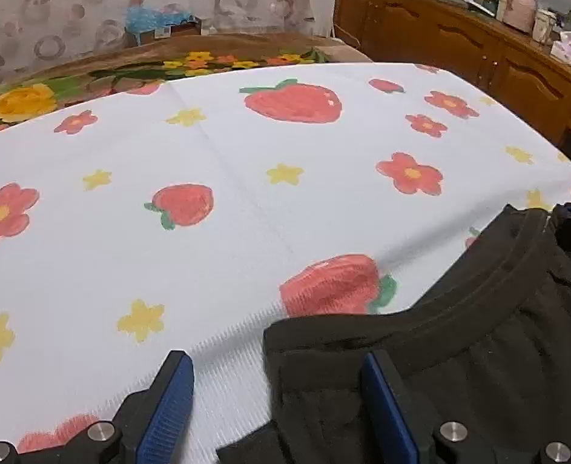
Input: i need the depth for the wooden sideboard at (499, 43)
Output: 109.7 cm from the camera.
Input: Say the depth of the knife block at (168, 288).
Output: There isn't a knife block in this view.
